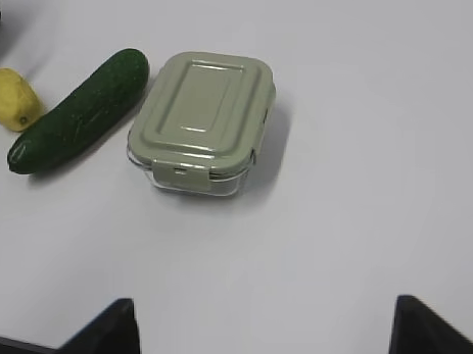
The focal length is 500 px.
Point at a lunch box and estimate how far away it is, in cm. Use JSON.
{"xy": [197, 132], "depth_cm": 40.0}
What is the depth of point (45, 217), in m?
0.42
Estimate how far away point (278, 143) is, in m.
0.47
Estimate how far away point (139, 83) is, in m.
0.48
